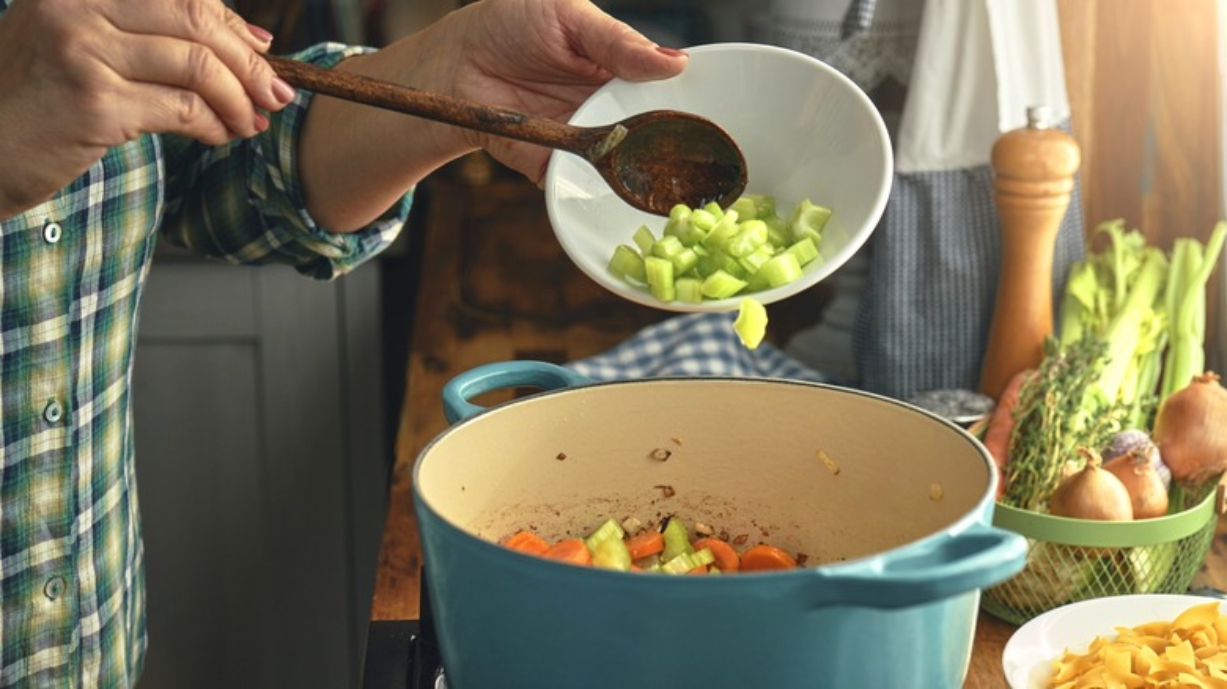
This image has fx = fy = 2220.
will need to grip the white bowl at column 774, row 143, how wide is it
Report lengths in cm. Somewhere near 17.3 cm.
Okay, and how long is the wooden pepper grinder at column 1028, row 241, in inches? 7.1 in end to end.
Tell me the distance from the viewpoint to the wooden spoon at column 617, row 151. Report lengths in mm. I'd estimate 1090 mm.
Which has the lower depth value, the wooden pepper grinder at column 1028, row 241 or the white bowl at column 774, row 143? The white bowl is in front.
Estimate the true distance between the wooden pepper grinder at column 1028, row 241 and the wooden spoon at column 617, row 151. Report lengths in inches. Best guess: 14.9 in.
